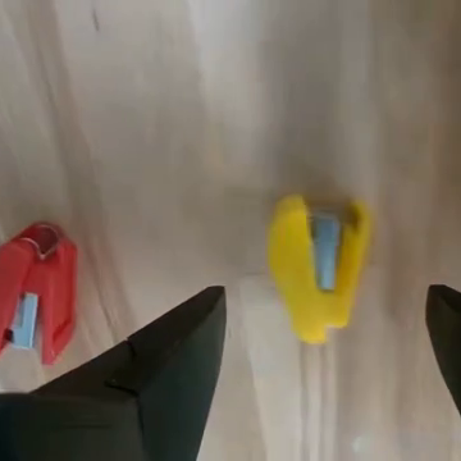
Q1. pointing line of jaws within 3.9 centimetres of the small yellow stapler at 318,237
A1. yes

